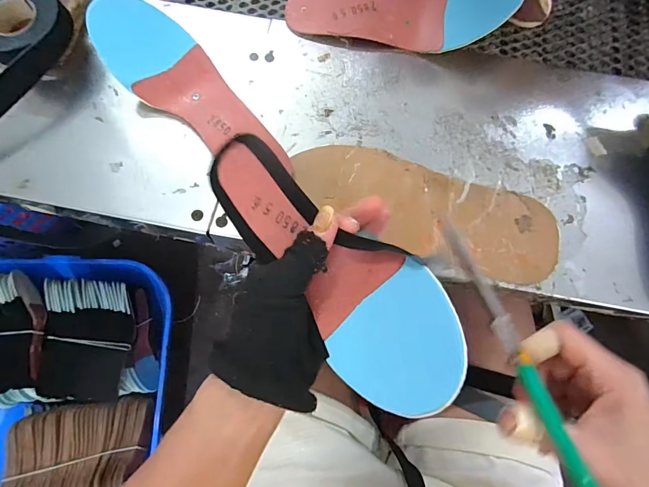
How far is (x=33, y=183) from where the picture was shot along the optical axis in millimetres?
343

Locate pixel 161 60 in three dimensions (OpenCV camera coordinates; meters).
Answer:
(-0.150, -0.170, 0.347)

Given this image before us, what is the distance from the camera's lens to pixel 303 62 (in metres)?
0.372

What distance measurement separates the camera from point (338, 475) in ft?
1.224

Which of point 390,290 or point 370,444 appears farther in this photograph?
point 370,444

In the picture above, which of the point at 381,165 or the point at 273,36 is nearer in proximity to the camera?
the point at 381,165

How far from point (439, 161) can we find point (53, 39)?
36.9 cm

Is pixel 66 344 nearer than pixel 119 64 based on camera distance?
No

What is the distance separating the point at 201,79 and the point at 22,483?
2.989 ft

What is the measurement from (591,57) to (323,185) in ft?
1.087

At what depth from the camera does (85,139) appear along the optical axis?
0.355m

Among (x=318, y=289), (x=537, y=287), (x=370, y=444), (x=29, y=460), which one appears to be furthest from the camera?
(x=29, y=460)

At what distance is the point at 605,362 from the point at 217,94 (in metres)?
0.358

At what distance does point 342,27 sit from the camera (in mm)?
371

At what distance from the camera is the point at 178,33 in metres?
0.345

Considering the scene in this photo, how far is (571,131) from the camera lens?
0.347 m

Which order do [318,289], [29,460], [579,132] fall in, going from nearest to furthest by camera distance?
[318,289] → [579,132] → [29,460]

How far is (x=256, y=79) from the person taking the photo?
368mm

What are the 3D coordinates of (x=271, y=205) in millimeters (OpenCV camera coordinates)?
(-36, -27, 260)

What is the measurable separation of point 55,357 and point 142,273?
22.8 centimetres

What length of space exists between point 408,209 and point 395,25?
0.628 ft

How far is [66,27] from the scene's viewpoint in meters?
0.359

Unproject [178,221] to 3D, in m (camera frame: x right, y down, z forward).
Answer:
(-0.128, -0.020, 0.337)
